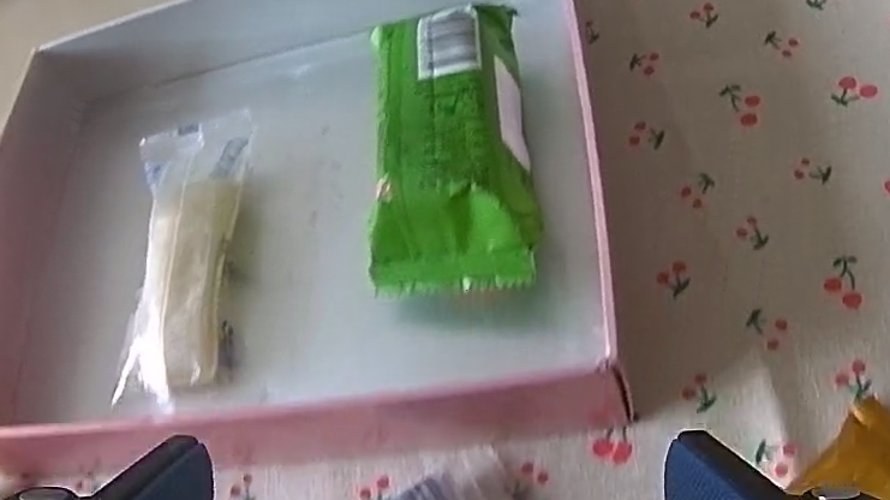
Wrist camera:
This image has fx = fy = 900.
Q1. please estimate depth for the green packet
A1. The green packet is at a depth of 0.273 m.

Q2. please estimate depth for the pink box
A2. The pink box is at a depth of 0.297 m.

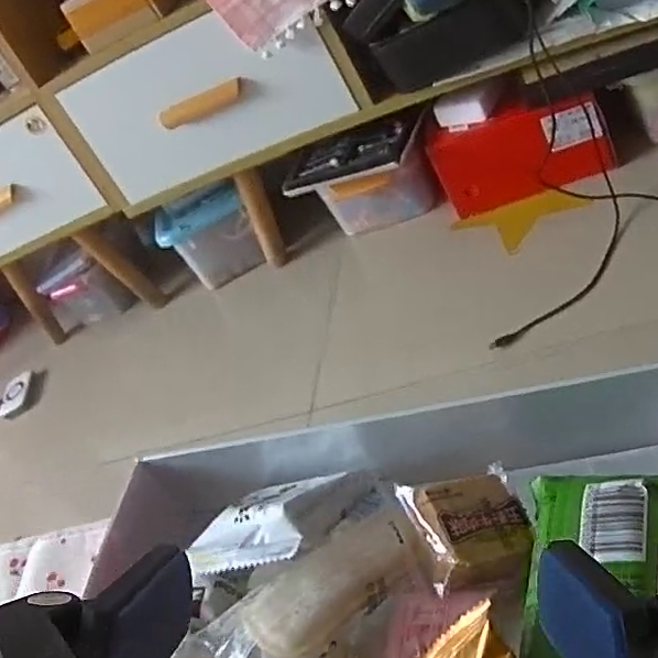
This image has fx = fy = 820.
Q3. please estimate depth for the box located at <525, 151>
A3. The box located at <525, 151> is at a depth of 0.981 m.

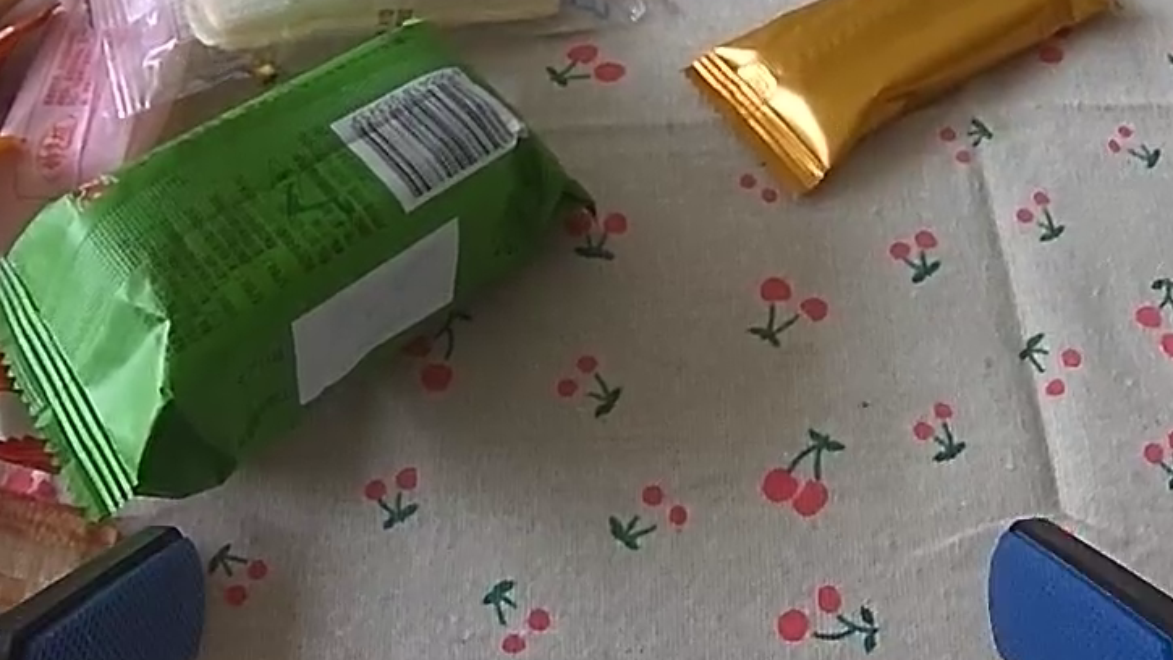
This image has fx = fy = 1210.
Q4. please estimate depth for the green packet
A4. The green packet is at a depth of 0.176 m.

